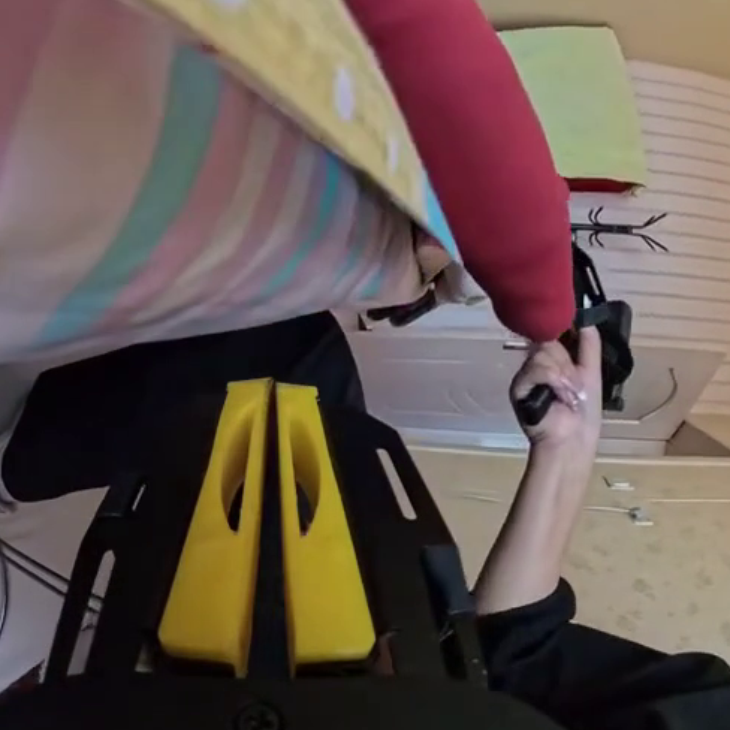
What's the distance from my viewpoint to the point at x=606, y=207 in feet?
=> ~8.1ft
the point at x=611, y=495 or the point at x=446, y=371 nearer to camera
=> the point at x=611, y=495
I need to know which is nearer the camera, the point at x=630, y=267 or the point at x=80, y=451.
=> the point at x=80, y=451
ok so the point at x=587, y=238 and the point at x=609, y=537, which one is further away from the camera in this shot
=> the point at x=587, y=238
Estimate how far the point at x=80, y=451 lies from the point at x=630, y=267 in the physical scene. Use feet.
=> ~10.2ft
Please estimate how far the point at x=587, y=238 lies from the point at x=606, y=207. Use feet.
=> ~0.8ft
